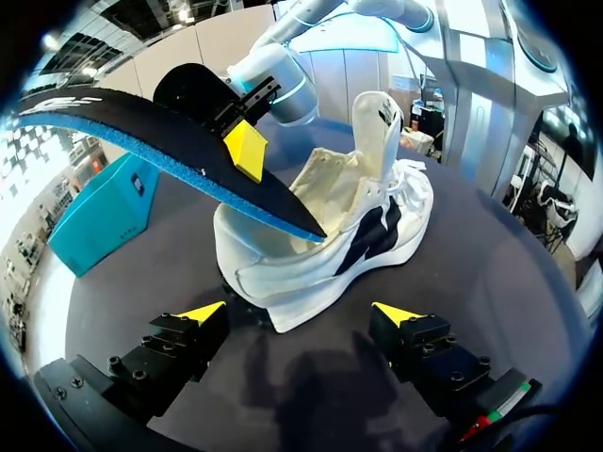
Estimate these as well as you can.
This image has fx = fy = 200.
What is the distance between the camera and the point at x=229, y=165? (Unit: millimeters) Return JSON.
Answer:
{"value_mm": 91}
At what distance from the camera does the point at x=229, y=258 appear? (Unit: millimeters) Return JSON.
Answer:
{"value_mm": 125}
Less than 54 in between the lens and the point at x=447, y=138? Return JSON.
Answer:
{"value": true}
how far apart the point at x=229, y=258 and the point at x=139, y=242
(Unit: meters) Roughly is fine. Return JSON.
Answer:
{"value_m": 0.33}
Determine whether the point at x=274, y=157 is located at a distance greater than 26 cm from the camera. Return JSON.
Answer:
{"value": true}
